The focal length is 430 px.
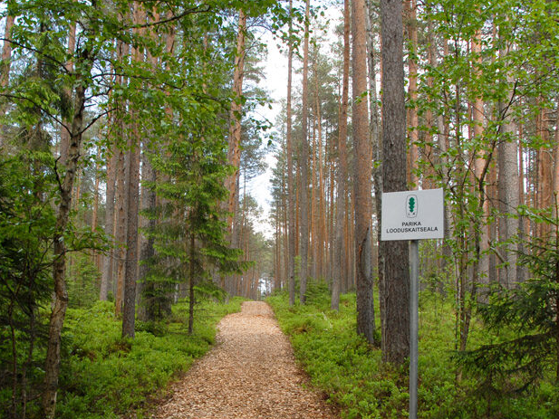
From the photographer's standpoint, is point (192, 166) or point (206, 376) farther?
point (192, 166)

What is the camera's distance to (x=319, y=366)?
842cm

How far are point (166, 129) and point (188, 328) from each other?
8.30m

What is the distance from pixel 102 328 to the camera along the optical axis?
1116 cm

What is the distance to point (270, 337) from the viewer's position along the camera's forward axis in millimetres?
13703

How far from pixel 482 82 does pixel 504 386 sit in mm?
4004

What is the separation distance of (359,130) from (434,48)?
702cm

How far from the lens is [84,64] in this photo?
15.2 ft

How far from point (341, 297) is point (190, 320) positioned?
13.0 meters

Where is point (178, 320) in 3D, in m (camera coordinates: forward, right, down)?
(14.29, -3.48, 3.86)

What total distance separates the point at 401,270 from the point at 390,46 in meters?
3.67

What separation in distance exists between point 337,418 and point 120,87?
17.1ft

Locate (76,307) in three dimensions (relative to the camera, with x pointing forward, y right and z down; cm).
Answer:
(1468, -727, 352)

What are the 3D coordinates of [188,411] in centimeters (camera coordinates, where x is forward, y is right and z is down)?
(661, -148, 328)

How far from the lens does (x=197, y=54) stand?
17.8ft

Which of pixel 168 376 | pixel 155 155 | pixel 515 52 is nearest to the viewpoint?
pixel 515 52

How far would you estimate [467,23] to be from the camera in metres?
6.47

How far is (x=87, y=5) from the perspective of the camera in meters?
4.60

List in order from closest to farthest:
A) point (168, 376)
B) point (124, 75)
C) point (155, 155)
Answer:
point (124, 75) → point (168, 376) → point (155, 155)

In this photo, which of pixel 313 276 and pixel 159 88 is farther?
pixel 313 276

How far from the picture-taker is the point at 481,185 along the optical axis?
6217 millimetres

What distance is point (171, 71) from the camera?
5006 millimetres

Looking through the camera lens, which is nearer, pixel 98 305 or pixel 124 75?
pixel 124 75
